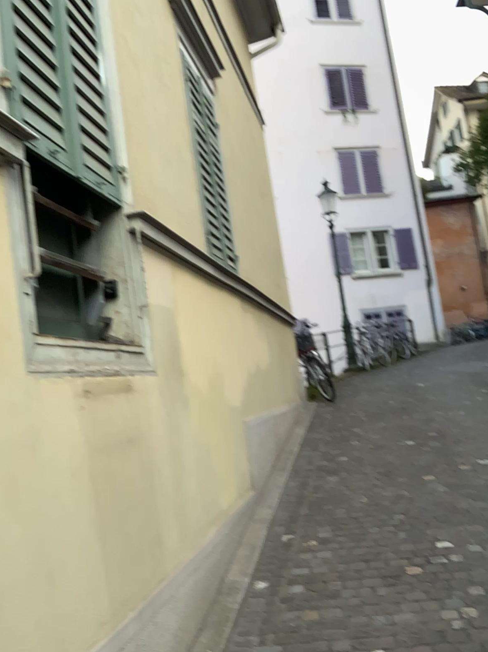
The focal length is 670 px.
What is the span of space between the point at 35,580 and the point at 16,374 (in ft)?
1.86

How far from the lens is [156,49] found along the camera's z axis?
424cm

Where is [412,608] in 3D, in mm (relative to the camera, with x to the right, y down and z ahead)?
(771, 1291, 3124)

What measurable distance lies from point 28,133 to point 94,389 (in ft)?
3.08

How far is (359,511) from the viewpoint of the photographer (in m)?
4.47

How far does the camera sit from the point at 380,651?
281 cm

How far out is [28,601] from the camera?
1788 millimetres

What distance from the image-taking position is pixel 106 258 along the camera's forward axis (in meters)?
3.12

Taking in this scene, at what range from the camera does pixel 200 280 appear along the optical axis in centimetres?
443

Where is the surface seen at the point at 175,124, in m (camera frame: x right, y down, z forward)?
(-0.46, -1.34, 4.39)

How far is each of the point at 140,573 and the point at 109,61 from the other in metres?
2.36

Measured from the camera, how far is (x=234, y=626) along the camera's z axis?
319 centimetres

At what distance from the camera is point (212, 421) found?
13.5 feet

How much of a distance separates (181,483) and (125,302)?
93 centimetres

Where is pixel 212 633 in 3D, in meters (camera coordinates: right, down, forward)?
(-0.15, 1.41, 3.13)

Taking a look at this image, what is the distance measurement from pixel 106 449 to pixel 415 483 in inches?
120

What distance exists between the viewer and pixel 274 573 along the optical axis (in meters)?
3.69
